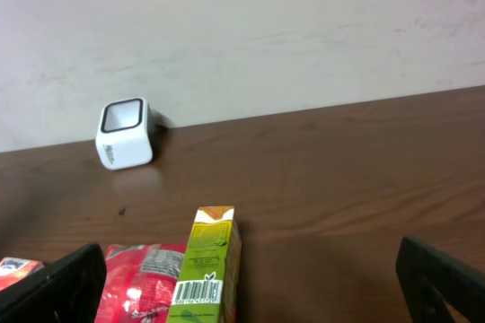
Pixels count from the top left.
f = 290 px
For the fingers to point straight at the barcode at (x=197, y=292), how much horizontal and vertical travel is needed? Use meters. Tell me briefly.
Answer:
It needs 0.036 m to the left and 0.107 m down.
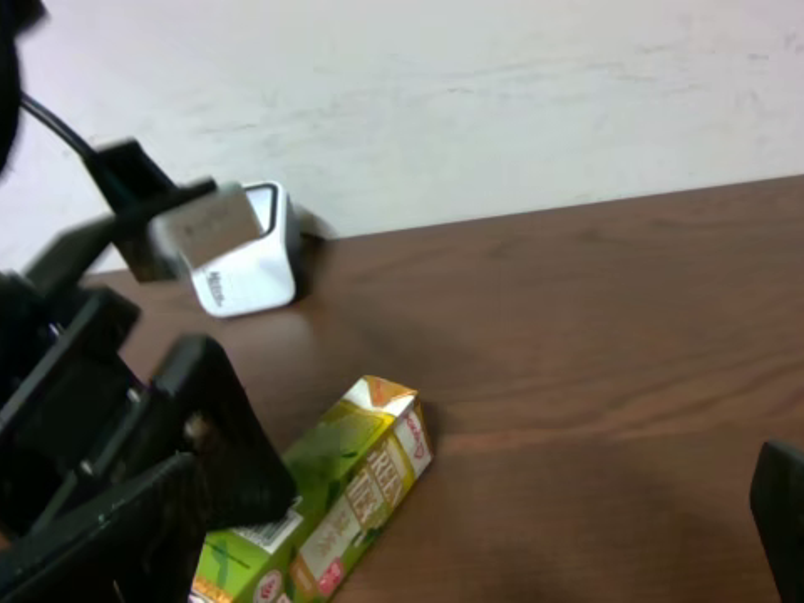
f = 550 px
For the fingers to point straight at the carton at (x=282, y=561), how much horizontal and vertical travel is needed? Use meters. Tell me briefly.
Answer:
It needs 0.078 m to the left and 0.121 m down.
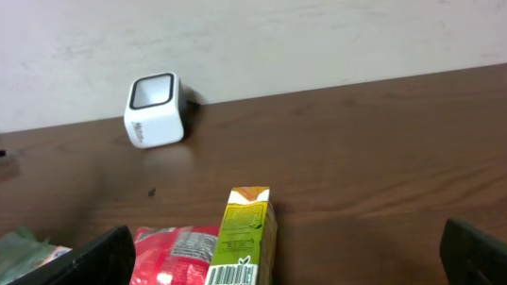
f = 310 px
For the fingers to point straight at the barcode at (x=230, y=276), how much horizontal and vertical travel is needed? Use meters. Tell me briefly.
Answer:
It needs 0.036 m to the left and 0.107 m down.
